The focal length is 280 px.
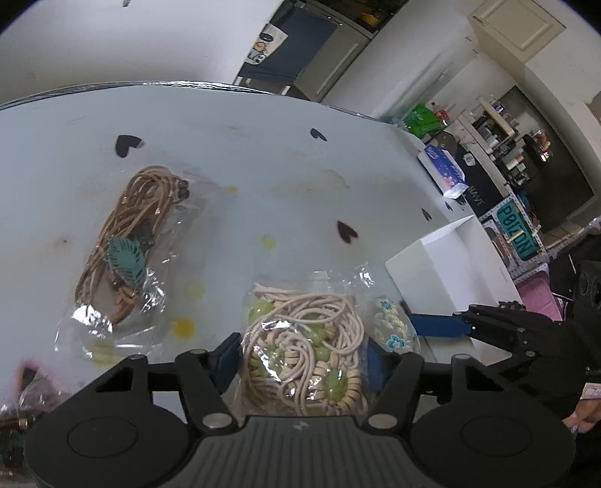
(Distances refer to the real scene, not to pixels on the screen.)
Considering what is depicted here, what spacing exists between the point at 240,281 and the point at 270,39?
131.7 centimetres

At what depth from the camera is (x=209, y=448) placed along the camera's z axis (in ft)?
0.163

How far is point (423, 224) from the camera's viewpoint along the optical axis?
411 millimetres

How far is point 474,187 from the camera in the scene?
145.9 cm

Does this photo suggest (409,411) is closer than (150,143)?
Yes

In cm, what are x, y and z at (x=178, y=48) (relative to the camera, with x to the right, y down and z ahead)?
(-47.0, -87.5, 74.2)

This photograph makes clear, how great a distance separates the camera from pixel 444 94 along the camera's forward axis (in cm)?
169.2

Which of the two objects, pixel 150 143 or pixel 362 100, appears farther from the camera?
pixel 362 100

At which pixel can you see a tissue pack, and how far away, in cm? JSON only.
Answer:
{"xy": [443, 169], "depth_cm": 53.3}

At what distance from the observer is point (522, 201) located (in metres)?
1.275

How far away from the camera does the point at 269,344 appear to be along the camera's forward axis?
13.5 centimetres

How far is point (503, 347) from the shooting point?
0.177 m

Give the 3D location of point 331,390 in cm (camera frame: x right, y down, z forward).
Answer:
(1.5, 5.5, 12.5)

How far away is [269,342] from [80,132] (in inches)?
9.32

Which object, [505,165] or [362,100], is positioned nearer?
[505,165]

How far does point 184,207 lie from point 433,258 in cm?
32.6

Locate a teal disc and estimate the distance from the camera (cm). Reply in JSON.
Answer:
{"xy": [127, 240], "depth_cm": 14.2}

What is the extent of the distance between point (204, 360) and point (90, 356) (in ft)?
0.255

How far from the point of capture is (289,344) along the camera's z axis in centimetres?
13.5
